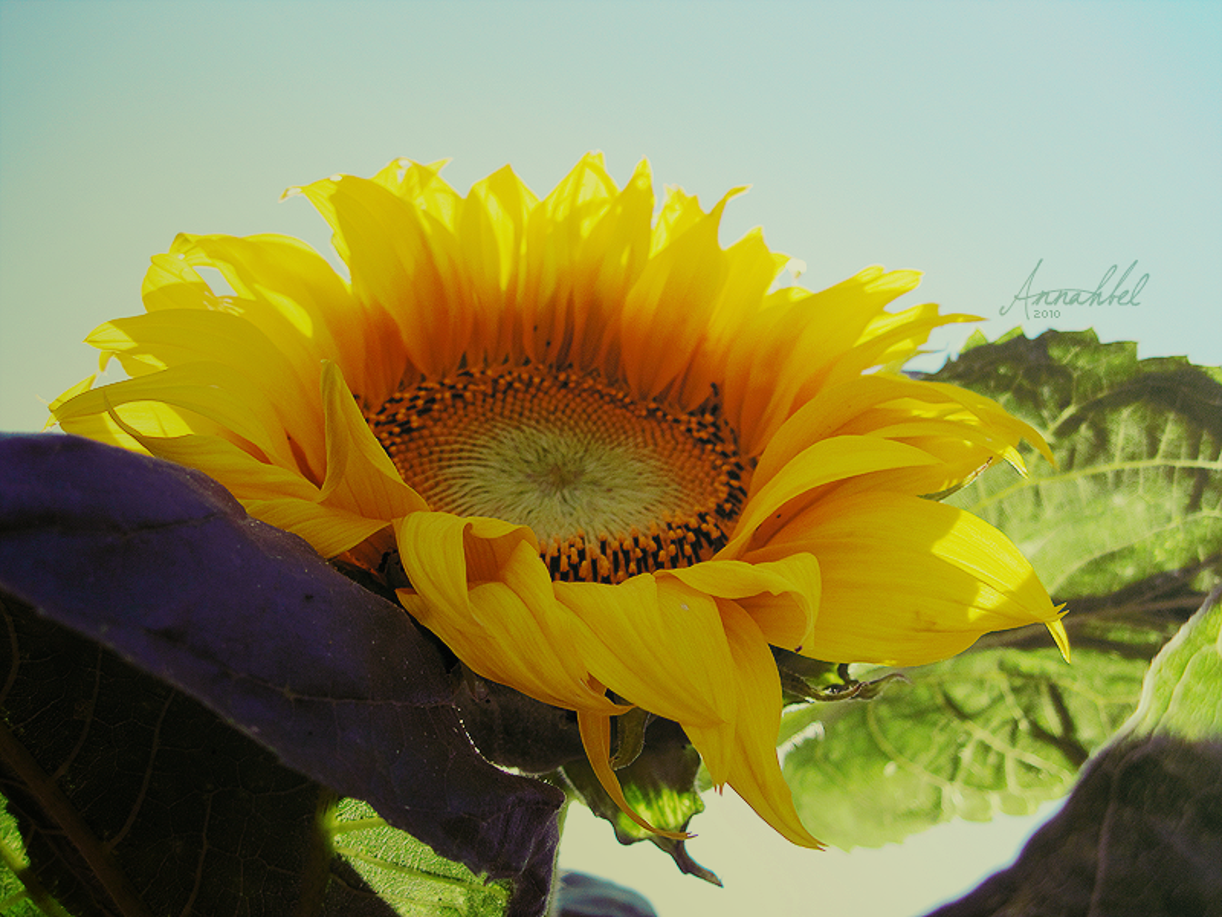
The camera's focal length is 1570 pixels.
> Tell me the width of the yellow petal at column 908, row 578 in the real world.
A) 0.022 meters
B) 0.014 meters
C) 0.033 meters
C
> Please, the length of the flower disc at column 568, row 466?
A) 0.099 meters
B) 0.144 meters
A
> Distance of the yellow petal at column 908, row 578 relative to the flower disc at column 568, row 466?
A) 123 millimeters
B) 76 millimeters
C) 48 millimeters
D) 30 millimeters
A
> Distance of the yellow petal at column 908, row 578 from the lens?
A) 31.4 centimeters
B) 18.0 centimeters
A
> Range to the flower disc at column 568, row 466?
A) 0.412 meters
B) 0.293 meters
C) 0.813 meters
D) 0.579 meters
A
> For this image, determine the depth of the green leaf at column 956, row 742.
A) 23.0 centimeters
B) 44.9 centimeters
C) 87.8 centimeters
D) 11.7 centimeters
B
